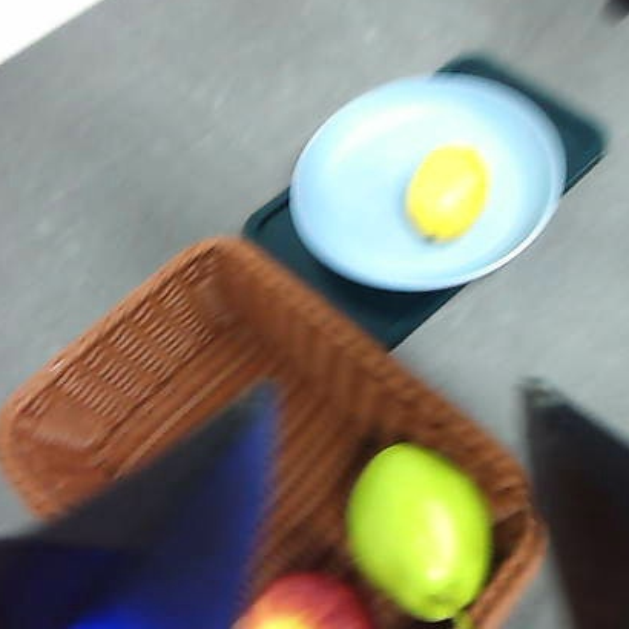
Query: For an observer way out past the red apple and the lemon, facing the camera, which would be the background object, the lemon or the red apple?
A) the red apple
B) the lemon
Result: A)
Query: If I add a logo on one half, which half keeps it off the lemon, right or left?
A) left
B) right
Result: A)
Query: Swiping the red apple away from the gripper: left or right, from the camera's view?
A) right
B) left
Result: B)
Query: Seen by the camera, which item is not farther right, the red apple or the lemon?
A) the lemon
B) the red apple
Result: B)
